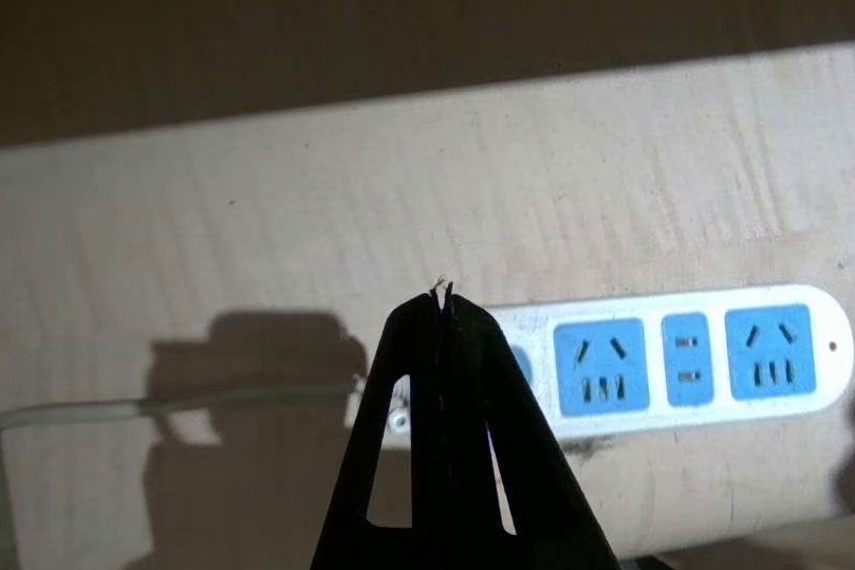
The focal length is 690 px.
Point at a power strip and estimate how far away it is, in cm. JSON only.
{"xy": [643, 363], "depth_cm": 29.9}
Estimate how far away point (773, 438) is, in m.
0.31
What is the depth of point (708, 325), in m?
0.30
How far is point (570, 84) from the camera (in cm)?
30.6
